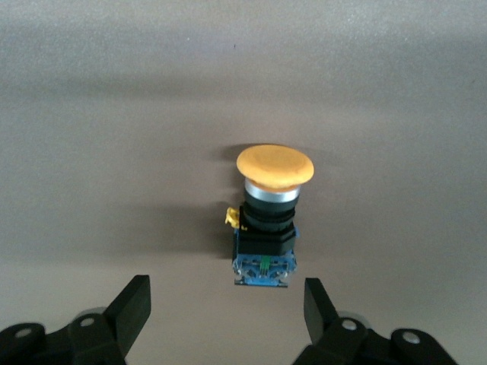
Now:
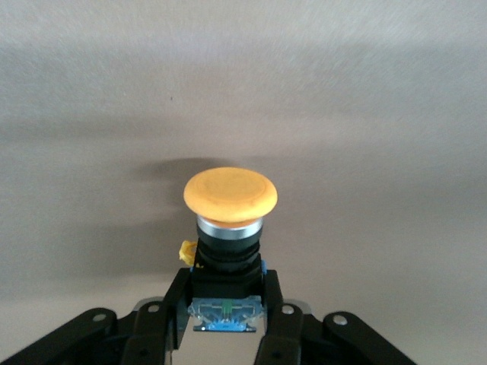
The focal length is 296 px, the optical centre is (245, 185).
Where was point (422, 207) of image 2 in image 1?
[476, 183]
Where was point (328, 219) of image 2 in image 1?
[375, 186]
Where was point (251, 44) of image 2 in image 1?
out of view
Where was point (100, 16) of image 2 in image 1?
out of view
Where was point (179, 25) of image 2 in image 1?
out of view
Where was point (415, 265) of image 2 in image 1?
[460, 244]
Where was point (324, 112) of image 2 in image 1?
[386, 71]
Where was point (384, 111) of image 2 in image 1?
[450, 74]
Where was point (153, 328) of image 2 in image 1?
on the gripper
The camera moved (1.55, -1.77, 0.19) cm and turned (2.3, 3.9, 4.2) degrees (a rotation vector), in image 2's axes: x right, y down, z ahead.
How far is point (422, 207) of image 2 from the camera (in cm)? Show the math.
Match in image 1: (476, 183)
Lens distortion: small
Corrected for the turn = (476, 183) rotated by (-2.3, -3.9, -4.2) degrees = (445, 179)
Parallax in y = 179 − 207 = -28 px
Pixels from centre = 179 − 185 = -6 px
Depth = (focal length × move down − pixels from centre × move ahead) / parallax = (296 × (-1.77) − (-6) × 0.19) / (-28) = (-523.92 − (-1.14)) / (-28) = -522.78 / (-28) = 18.7 cm
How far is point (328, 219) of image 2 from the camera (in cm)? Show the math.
Match in image 1: (375, 186)
Lens distortion: small
Corrected for the turn = (375, 186) rotated by (-2.3, -3.9, -4.2) degrees = (352, 189)
Parallax in y = 189 − 219 = -30 px
Pixels from centre = 189 − 185 = 4 px
Depth = (focal length × move down − pixels from centre × move ahead) / parallax = (296 × (-1.77) − 4 × 0.19) / (-30) = (-523.92 − 0.76) / (-30) = -524.68 / (-30) = 17.5 cm
